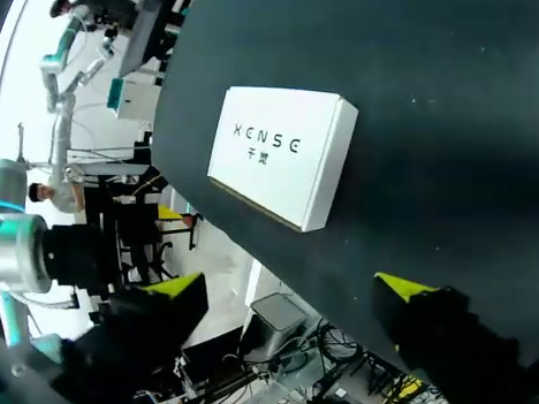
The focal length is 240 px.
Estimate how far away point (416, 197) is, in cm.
21.3
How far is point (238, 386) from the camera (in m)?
1.16
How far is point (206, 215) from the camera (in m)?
0.46
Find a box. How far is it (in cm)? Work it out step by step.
Location: (281, 153)
Edges: (261, 209), (296, 90)
Span in pixels = √((296 - 261)² + (209 - 90)²) = 124 px
True span ≈ 15.1 cm
Distance from the camera = focal length × true span / span in pixels = 240 × 15.1 / 124 = 29.2 cm
